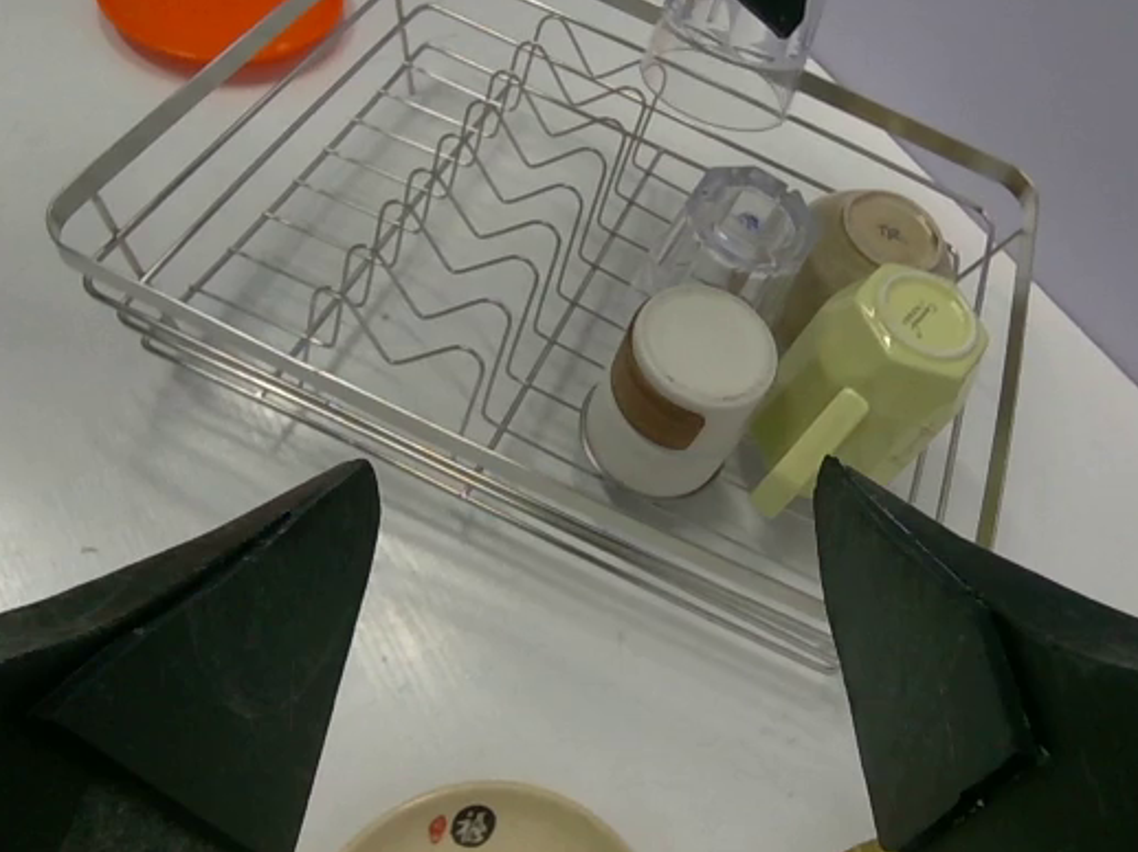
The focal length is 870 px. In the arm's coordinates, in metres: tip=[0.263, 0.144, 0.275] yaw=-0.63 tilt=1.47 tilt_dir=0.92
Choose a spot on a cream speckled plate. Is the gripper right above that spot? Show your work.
Cream speckled plate: at (477, 842)
Going straight down, the gripper lands at: (473, 761)
Gap right in the picture ≈ 0.004 m
Gap up in the picture ≈ -0.031 m
Picture right, in the arm's axes = (cos(yaw), sin(yaw)) = (cos(-0.63), sin(-0.63)) = (0.808, -0.589)
Picture up, in the arm's axes = (-sin(yaw), cos(yaw)) = (0.589, 0.808)
Move = gap right · picture right + gap up · picture up = 0.004 · (0.808, -0.589) + (-0.031) · (0.589, 0.808) = (-0.015, -0.027) m
Goal = tip + move = (0.263, 0.144) + (-0.015, -0.027) = (0.248, 0.117) m
Distance to move = √((-0.015)² + (-0.027)²) = 0.031 m
Lined up (within 0.02 m)? 0.031 ≥ 0.02, so no
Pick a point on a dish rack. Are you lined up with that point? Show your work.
Dish rack: at (389, 238)
Going straight down, the gripper lands at: (473, 761)
Gap right in the picture ≈ -0.077 m
Gap up in the picture ≈ 0.275 m
Picture right, in the arm's axes = (cos(yaw), sin(yaw)) = (cos(-0.63), sin(-0.63)) = (0.808, -0.589)
Picture up, in the arm's axes = (-sin(yaw), cos(yaw)) = (0.589, 0.808)
Move = gap right · picture right + gap up · picture up = -0.077 · (0.808, -0.589) + 0.275 · (0.589, 0.808) = (0.100, 0.268) m
Goal = tip + move = (0.263, 0.144) + (0.100, 0.268) = (0.363, 0.412) m
Distance to move = √(0.100² + 0.268²) = 0.286 m
Lined up (within 0.02 m)? 0.286 ≥ 0.02, so no
